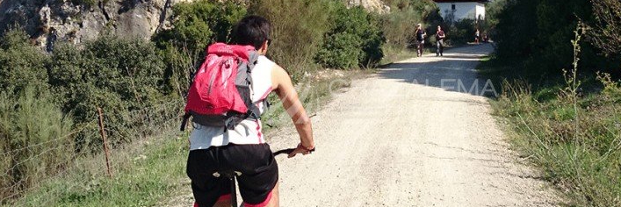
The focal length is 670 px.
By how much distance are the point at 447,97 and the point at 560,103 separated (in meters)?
3.25

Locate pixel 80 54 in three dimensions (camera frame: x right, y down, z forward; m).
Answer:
(-6.33, -1.36, 19.27)

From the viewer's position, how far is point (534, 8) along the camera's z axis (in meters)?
20.6

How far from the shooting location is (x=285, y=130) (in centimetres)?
1076

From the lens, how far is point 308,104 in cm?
1346

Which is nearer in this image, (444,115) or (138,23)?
(444,115)

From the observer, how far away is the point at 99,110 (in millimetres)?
8878

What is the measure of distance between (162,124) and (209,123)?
8.07m

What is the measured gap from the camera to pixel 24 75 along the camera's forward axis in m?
18.2

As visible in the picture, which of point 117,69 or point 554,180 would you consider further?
point 117,69

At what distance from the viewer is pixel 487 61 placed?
25219mm

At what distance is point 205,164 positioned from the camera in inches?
131

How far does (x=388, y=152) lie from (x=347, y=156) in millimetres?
559

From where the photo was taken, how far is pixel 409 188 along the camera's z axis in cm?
682

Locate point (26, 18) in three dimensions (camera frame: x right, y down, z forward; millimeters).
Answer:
(-11956, -3607, 29744)

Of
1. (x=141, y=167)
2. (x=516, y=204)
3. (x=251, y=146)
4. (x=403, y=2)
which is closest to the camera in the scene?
(x=251, y=146)

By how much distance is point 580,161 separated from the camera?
6.85 meters

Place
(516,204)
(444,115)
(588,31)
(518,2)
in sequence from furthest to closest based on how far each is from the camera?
(518,2), (588,31), (444,115), (516,204)

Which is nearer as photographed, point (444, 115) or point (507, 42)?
point (444, 115)

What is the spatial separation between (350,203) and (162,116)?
647 centimetres

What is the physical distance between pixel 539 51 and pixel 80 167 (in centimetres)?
1380

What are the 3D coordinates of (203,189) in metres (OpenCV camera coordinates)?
(-0.55, 0.44, 3.52)

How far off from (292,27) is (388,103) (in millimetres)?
4888
